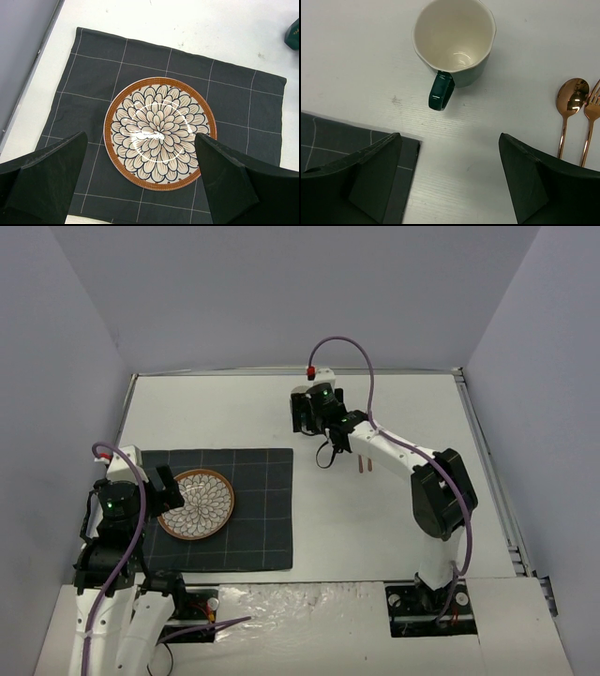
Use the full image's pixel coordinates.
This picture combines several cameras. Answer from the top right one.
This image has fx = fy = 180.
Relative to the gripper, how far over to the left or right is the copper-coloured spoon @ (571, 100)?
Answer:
167 millimeters right
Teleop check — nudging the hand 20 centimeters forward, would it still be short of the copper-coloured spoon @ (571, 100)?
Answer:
no
